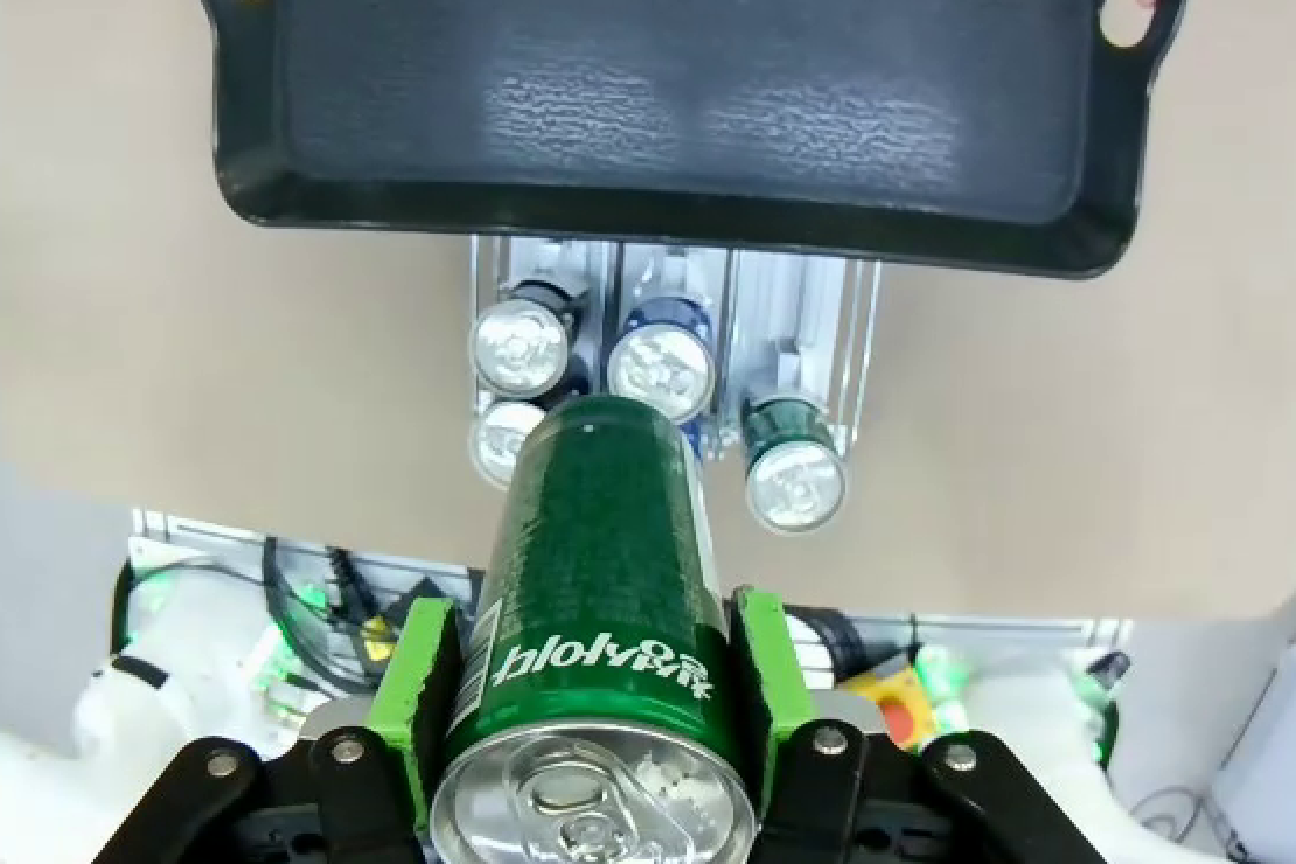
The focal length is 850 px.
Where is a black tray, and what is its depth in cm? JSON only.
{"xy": [711, 17], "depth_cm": 32.1}
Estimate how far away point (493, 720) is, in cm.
10.2
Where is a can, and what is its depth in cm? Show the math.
Position in the image: (797, 477)
Edge pixels: (747, 467), (840, 462)
Apparent size = √((840 − 747)² + (467 − 462)²) = 93 px
Actual size ≈ 4.7 cm
Distance = focal length × actual size / apparent size = 850 × 4.7 / 93 = 43.0 cm
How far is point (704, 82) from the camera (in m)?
0.330
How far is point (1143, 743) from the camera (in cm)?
165.1
